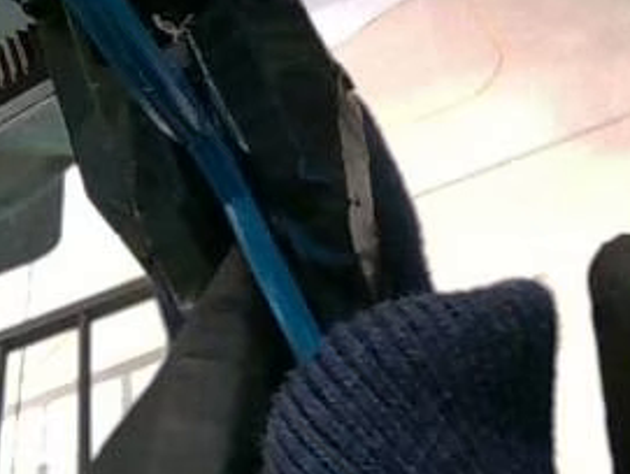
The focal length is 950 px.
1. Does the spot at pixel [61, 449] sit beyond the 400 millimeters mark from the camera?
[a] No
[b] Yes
b
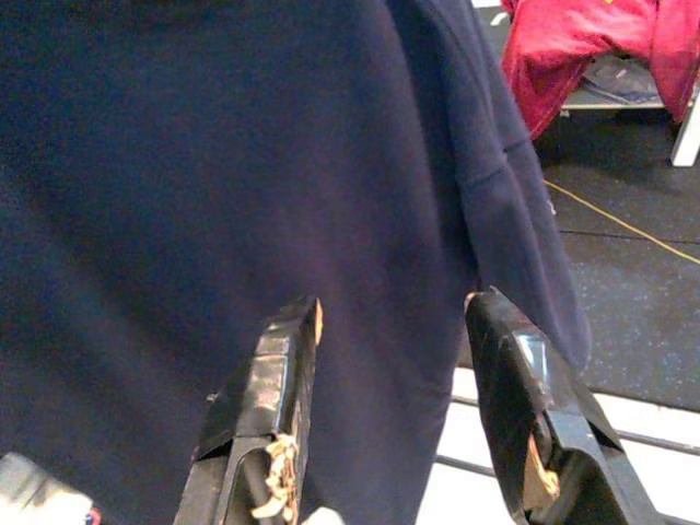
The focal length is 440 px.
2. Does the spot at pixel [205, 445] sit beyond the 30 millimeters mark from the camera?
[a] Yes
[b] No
a
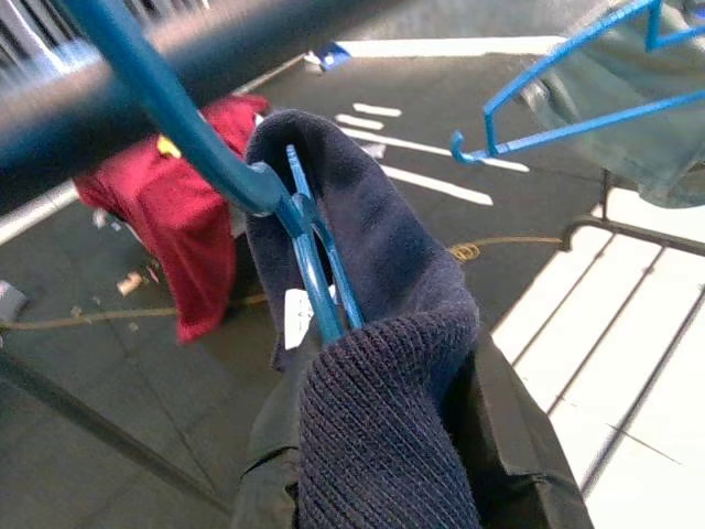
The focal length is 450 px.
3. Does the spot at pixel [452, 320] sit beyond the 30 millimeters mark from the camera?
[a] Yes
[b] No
a
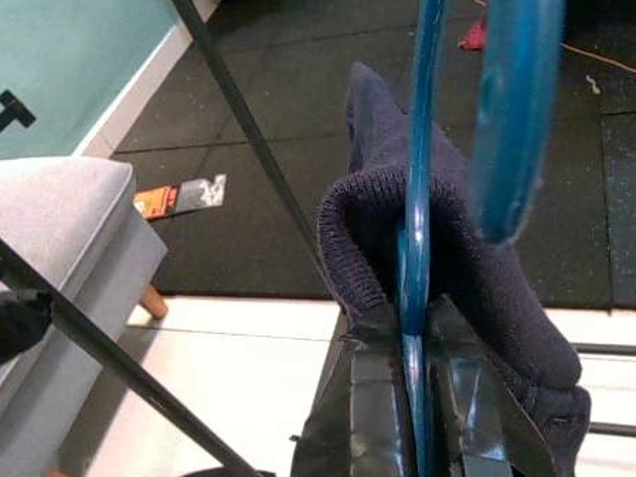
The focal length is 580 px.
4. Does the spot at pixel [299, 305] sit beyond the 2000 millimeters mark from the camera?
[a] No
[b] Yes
a
